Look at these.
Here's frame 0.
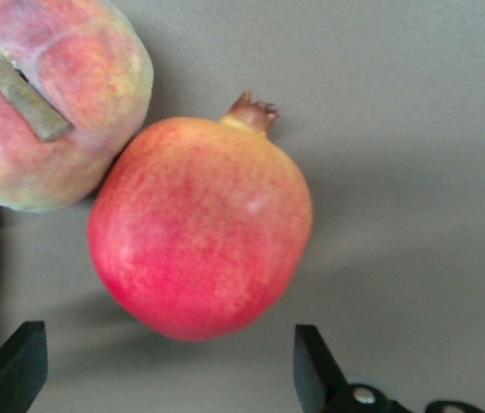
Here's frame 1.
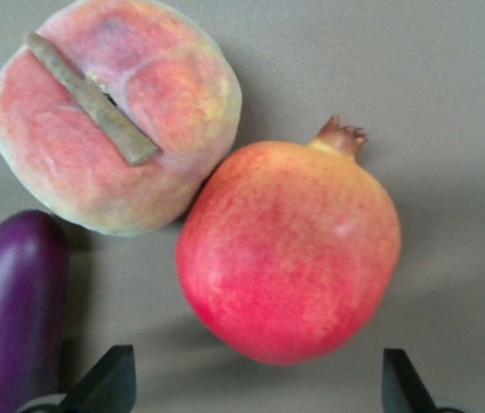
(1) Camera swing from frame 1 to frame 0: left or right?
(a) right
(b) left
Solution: a
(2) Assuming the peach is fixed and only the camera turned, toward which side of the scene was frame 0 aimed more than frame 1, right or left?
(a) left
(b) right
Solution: b
